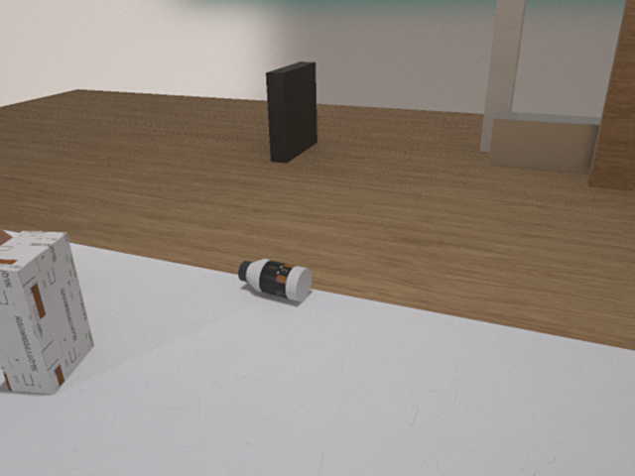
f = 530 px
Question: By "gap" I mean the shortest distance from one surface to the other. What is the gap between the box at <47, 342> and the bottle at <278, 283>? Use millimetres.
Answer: 200 millimetres

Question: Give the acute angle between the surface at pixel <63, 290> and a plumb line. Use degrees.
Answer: 0 deg

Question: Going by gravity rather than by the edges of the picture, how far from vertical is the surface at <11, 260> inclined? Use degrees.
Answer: 90 deg

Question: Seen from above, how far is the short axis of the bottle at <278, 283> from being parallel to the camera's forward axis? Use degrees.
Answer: 27 deg

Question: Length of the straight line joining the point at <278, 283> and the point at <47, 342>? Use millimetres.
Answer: 277 millimetres

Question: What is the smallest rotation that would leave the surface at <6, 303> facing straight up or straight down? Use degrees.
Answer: 90 deg

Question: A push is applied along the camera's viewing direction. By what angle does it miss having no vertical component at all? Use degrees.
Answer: 25 deg

